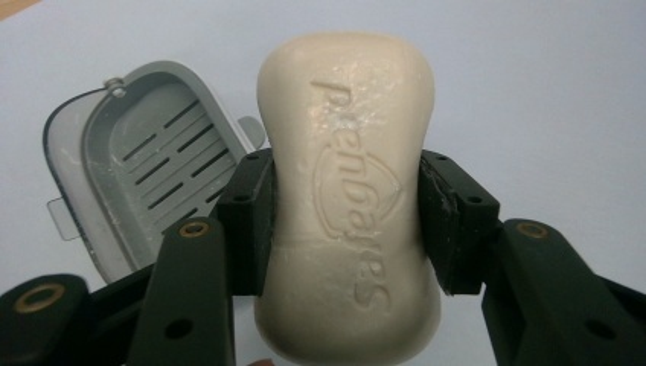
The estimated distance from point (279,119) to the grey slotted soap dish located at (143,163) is 0.127 m.
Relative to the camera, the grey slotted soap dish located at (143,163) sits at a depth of 0.184 m.
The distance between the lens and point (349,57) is 0.089 m.
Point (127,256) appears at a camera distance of 0.168 m.
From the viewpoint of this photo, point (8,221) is 0.198 m away.
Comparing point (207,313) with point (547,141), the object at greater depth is point (547,141).
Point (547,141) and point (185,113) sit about 0.232 m from each other.
